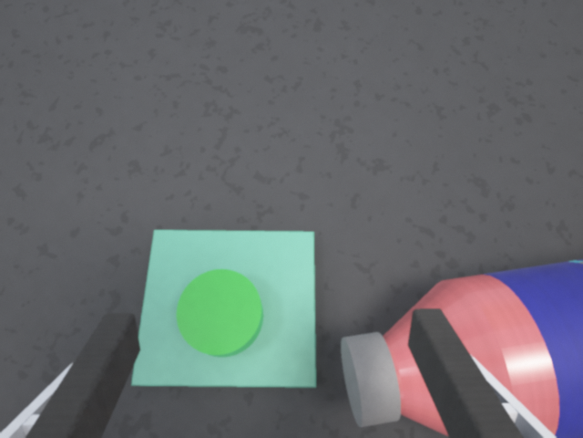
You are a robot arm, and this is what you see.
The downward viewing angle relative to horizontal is 68 deg.
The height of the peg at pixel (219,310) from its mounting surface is 1.5 cm.
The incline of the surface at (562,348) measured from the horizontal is 0 deg.
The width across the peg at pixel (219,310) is 3.4 cm.
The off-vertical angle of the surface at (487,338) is 56 deg.
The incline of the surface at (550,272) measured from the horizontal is 56 deg.
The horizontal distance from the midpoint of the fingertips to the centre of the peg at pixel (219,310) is 2.8 cm.
